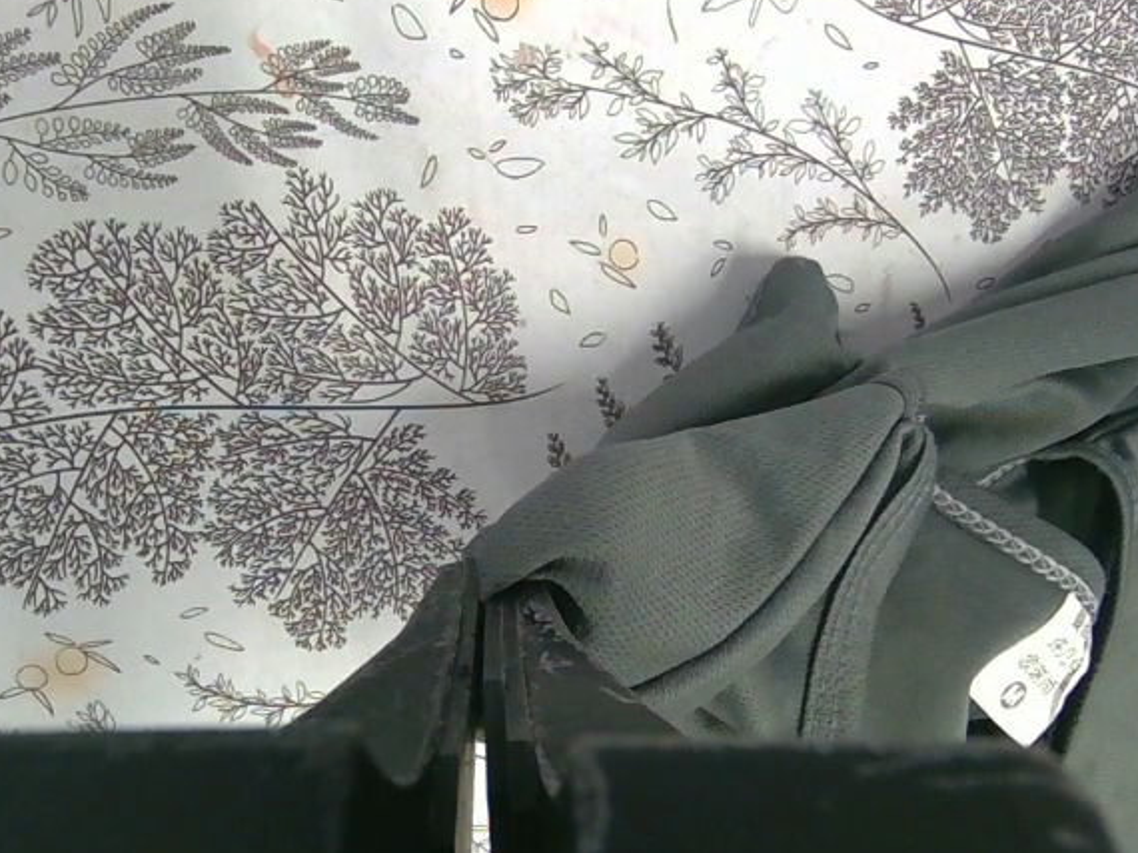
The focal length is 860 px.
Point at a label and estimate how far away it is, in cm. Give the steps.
Position in the image: (1047, 664)
Opposite edges: (993, 719), (1091, 622)
Size in the image = √((1091 - 993)² + (719 - 622)²) = 138 px
Real size ≈ 2.9 cm
Depth = focal length · real size / size in the image = 860 · 2.9 / 138 = 18.1 cm
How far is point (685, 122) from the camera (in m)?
0.203
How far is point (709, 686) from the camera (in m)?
0.140
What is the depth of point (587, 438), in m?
0.209
